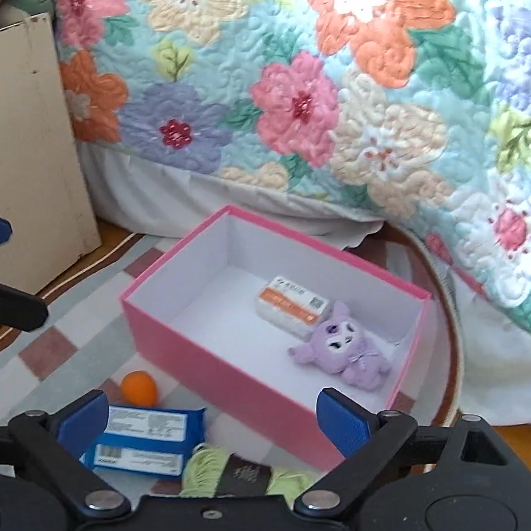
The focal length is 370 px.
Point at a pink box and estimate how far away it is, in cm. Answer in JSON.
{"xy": [193, 319], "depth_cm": 48.8}
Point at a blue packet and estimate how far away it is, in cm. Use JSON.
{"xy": [152, 442], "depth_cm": 36.1}
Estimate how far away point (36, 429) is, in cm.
7.7
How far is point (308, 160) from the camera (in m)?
0.438
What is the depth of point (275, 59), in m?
0.393
